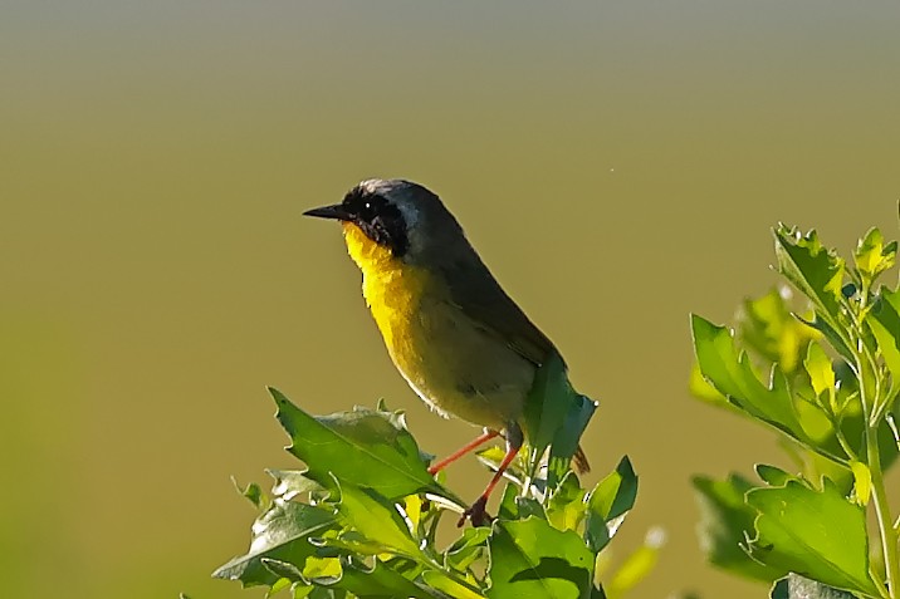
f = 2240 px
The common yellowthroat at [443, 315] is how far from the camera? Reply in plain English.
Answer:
The common yellowthroat at [443, 315] sits about 596 millimetres away.
